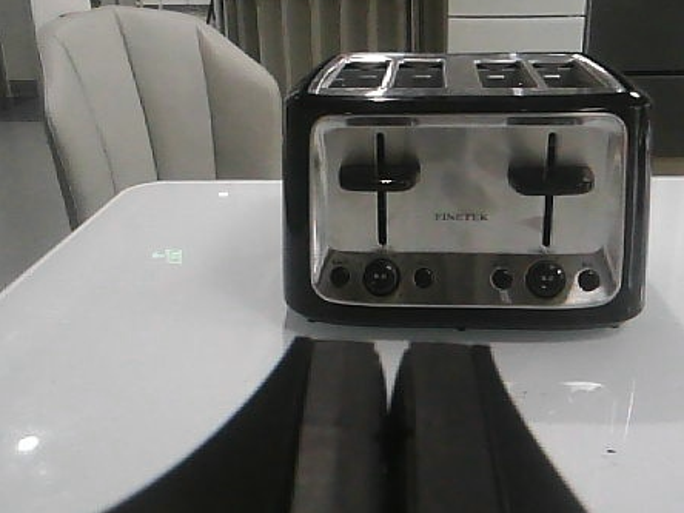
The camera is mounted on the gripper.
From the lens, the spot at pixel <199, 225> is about 80.1 cm away.
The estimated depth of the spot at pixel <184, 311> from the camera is 61.4 cm.
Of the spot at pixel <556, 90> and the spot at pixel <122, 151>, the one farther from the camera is the spot at pixel <122, 151>.
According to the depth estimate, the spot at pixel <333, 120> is 50.6 cm from the camera.
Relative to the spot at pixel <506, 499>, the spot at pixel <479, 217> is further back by 44.0 cm.
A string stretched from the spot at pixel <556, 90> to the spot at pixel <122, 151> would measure 125.8 cm.
